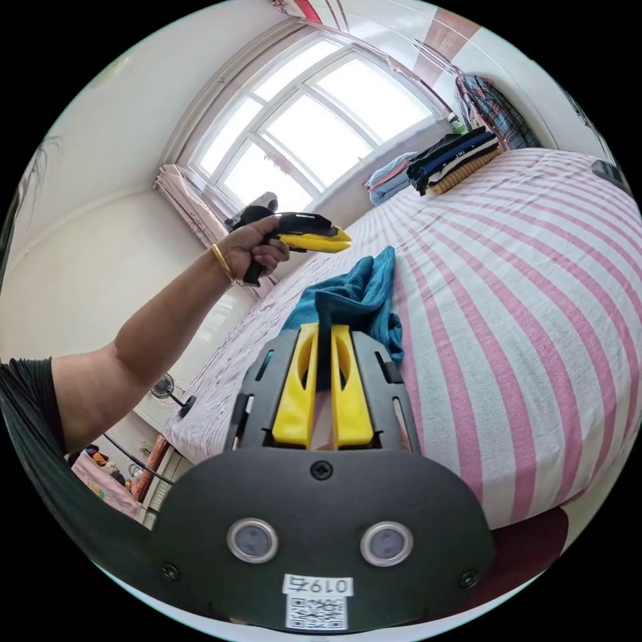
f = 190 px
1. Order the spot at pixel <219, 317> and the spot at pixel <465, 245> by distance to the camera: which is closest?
The spot at pixel <465, 245>.
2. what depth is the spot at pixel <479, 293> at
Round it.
0.2 m.
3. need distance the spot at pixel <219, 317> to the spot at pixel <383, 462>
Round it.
2.9 m.
